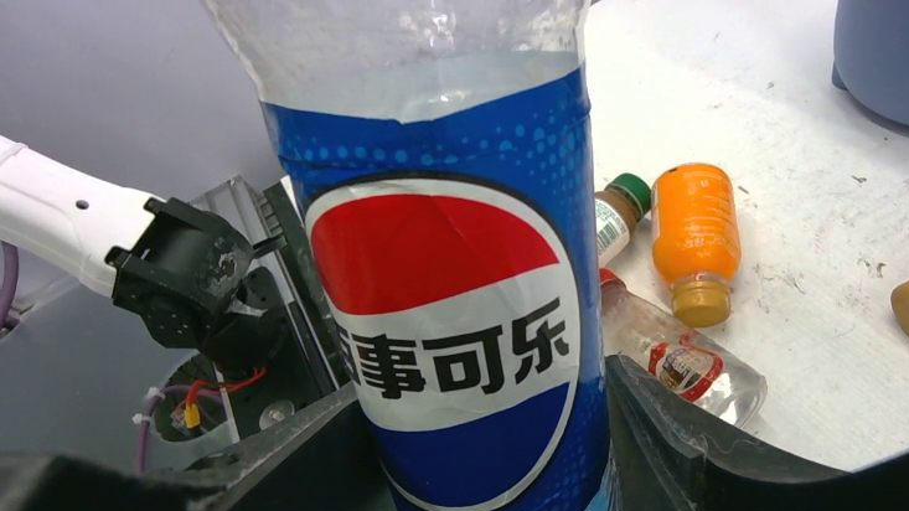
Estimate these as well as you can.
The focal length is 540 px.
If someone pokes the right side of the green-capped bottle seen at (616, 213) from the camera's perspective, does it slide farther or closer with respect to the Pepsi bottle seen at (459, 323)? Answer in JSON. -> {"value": "closer"}
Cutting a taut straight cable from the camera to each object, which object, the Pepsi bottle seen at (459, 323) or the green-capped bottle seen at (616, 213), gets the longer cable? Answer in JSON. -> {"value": "the green-capped bottle"}
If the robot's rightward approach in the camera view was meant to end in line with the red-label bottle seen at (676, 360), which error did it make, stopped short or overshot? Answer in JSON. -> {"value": "stopped short"}
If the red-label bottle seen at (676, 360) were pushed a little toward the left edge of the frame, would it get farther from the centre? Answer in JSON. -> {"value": "no"}
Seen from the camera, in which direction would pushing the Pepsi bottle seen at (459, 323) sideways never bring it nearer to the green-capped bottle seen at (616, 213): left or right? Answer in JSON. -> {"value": "left"}
